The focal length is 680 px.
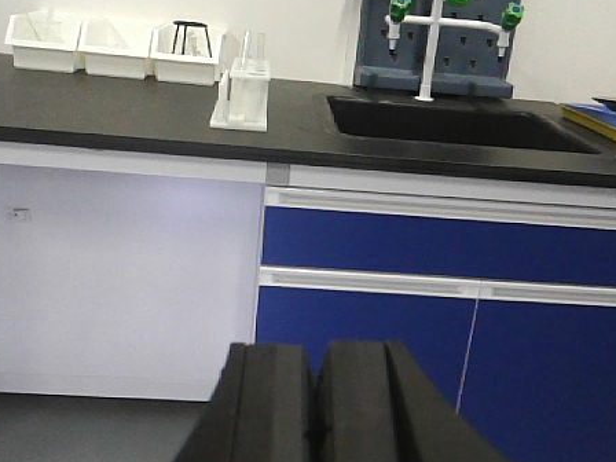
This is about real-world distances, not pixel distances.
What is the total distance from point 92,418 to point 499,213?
39.75 inches

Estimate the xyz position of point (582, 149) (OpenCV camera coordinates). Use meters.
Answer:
(0.537, -0.161, 1.338)

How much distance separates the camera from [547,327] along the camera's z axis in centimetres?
122.9

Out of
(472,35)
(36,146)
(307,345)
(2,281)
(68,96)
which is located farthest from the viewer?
(472,35)

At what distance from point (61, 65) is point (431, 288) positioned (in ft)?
3.19

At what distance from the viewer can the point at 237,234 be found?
59.02 inches

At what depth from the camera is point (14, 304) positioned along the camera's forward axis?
60.70 inches

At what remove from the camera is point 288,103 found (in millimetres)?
1442

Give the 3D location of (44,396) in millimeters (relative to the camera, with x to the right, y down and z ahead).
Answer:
(-616, 388, 1625)

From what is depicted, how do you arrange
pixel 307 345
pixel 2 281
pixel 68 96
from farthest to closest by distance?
pixel 2 281 > pixel 68 96 > pixel 307 345

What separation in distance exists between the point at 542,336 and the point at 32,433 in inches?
42.42

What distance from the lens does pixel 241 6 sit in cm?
171.4

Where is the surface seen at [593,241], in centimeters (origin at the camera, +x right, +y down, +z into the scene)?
(49.0, 1.7, 117.9)

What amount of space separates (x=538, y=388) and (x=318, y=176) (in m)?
0.58

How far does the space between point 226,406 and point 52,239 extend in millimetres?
1499

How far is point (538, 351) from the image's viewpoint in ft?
4.08

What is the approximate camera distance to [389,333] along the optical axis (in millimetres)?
1210

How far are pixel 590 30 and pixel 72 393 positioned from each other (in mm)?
1582

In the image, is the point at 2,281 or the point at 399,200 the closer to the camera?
the point at 399,200

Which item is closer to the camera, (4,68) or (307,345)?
(307,345)

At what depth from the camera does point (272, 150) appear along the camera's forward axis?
3.524ft

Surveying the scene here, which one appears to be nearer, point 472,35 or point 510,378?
point 510,378

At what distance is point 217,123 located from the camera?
1178 mm
